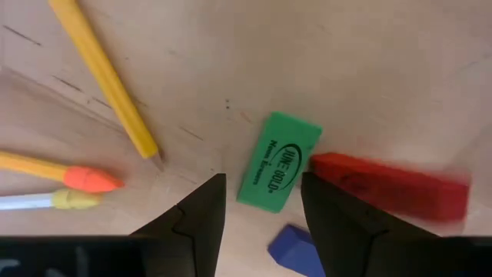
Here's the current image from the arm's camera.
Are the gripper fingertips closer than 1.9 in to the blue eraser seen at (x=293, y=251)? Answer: Yes
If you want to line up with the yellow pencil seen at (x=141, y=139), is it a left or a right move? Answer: The answer is left.
